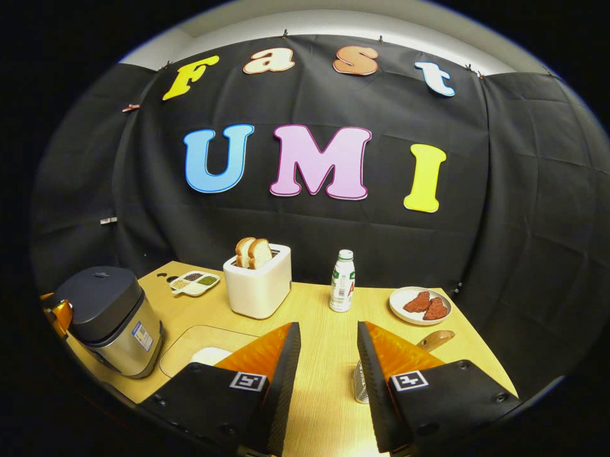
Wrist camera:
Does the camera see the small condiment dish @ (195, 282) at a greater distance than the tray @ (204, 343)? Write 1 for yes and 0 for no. 1
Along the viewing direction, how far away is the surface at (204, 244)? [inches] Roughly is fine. That's 31 inches.
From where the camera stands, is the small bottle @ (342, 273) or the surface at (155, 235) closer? The small bottle @ (342, 273), by the look of it.
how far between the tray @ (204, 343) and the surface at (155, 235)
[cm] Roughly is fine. Roughly 69 centimeters.
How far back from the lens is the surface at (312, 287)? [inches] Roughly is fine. Looks like 27 inches.
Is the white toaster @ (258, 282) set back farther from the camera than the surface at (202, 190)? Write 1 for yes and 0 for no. 0
